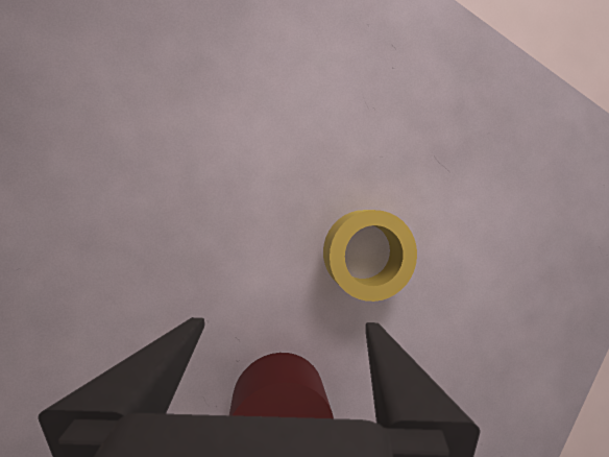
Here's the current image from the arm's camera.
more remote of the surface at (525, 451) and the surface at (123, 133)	surface at (525, 451)
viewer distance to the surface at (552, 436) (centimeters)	21
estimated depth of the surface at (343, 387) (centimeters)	19
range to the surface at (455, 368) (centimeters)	20
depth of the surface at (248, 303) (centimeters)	18
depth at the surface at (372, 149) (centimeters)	19
